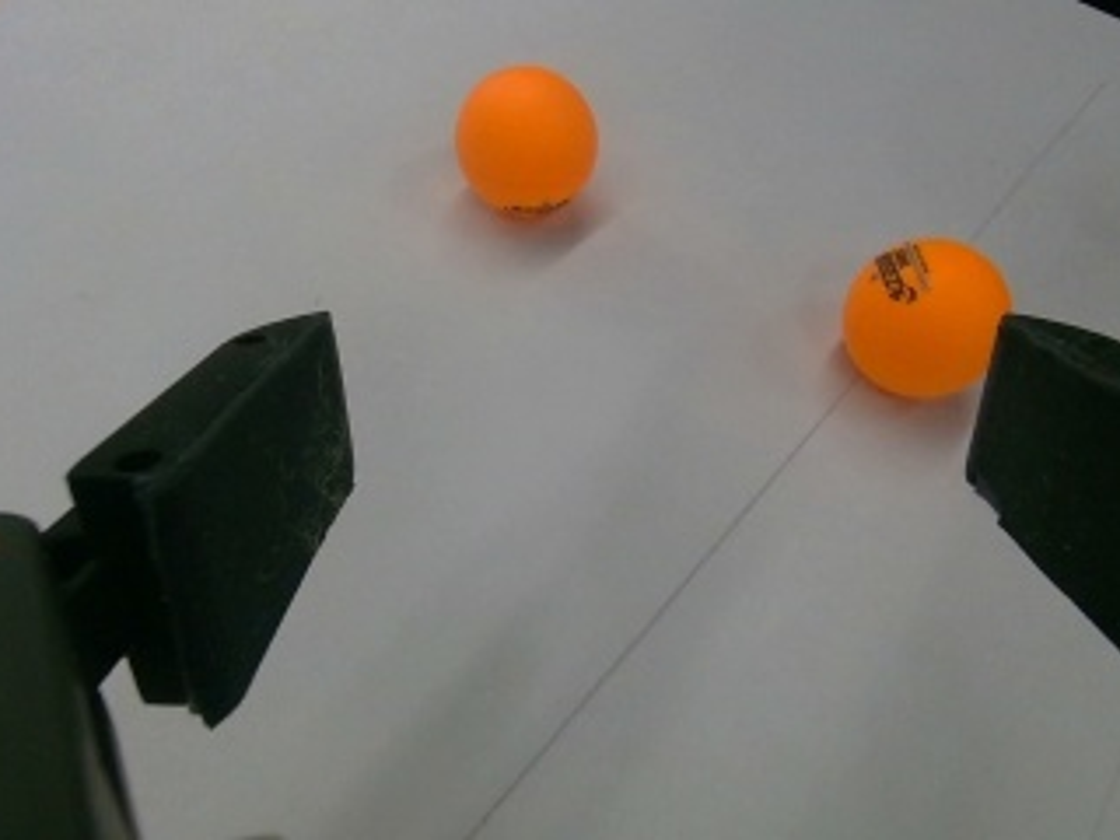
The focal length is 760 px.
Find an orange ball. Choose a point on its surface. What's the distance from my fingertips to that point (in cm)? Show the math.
Where the fingertips would meet: at (645, 387), depth ≈ 10.8 cm
Orange ball: at (929, 292), depth ≈ 17.7 cm
Forward = object depth - fingertip depth = 17.7 - 10.8 = 6.9 cm
Right of the fingertips ≈ 6.9 cm
Down from the fingertips ≈ -2.5 cm
Distance = sqrt(forward^2 + right^2 + down^2) = sqrt(6.9^2 + 6.9^2 + (-2.5)^2) = 10.1 cm
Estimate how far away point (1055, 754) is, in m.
0.157
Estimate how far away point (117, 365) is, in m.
0.181
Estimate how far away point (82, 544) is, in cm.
6.6
